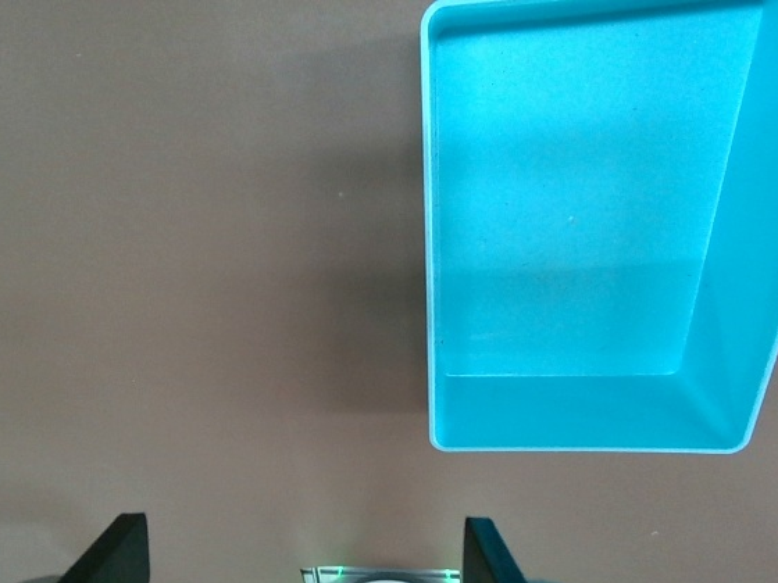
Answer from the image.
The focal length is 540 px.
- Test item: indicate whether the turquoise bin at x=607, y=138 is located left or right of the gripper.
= right
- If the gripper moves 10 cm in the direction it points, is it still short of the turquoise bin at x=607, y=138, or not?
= Yes.
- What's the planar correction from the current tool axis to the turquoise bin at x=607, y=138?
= Right by 21.4 cm and up by 18.1 cm.
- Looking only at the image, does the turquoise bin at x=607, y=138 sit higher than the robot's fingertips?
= Yes.
